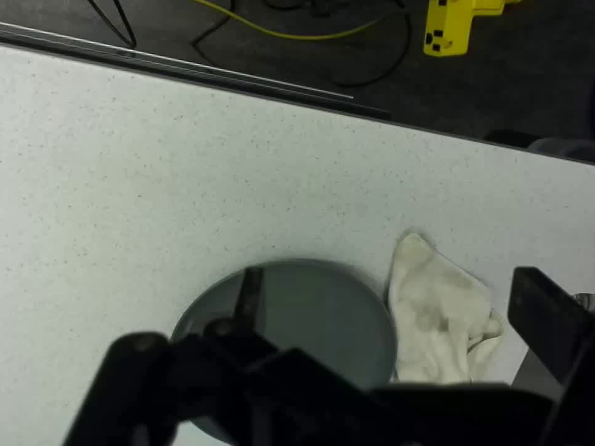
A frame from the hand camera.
Compare the spot at pixel (91, 151) with the spot at pixel (392, 106): which one is closer to the camera? Answer: The spot at pixel (91, 151).
distance from camera to the spot at pixel (444, 389)? Answer: 9.6 centimeters.
Between the spot at pixel (125, 22) and the spot at pixel (444, 389), how far is it? Answer: 125.3 centimeters.
Would you say the spot at pixel (153, 342) or the spot at pixel (336, 161) is farther from the camera? Answer: The spot at pixel (336, 161).
